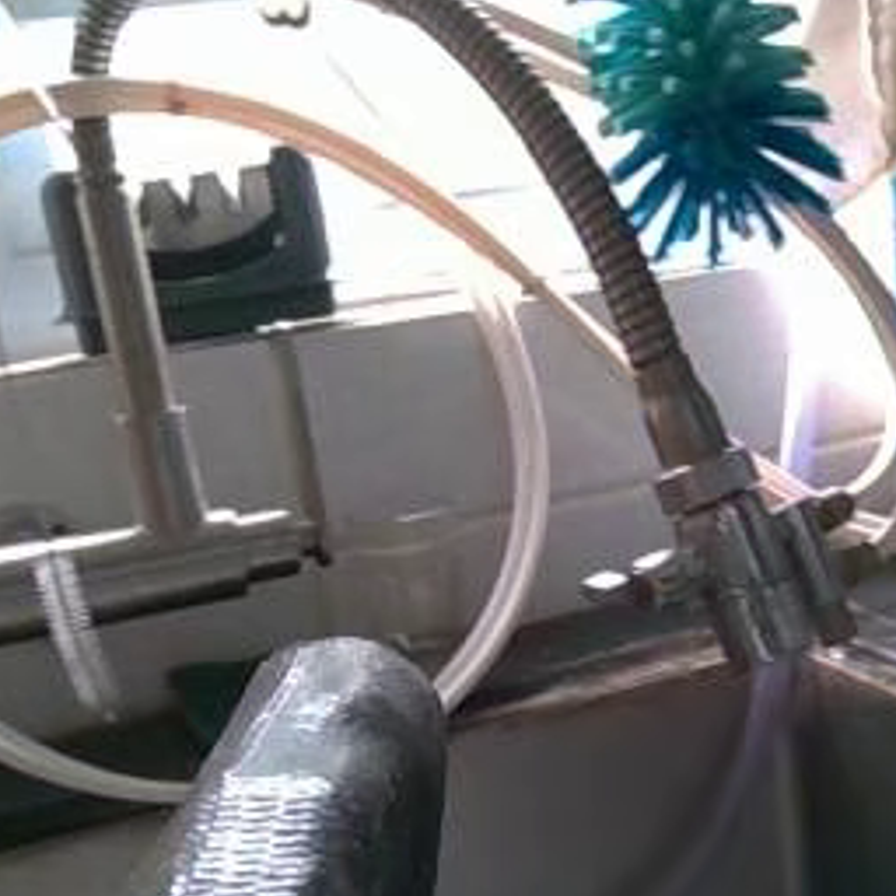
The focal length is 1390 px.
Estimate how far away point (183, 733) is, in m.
0.446
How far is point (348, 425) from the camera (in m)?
0.479
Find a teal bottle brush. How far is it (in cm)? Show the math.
Position in the image: (698, 82)
Opposite edges: (586, 44), (770, 1)
Size in pixels = sqrt((770 - 586)^2 + (44 - 1)^2) = 189 px
Actual size: about 4.7 cm
Depth = focal length * actual size / size in pixels = 1390 * 4.7 / 189 = 34.6 cm
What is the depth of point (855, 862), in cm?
48.3
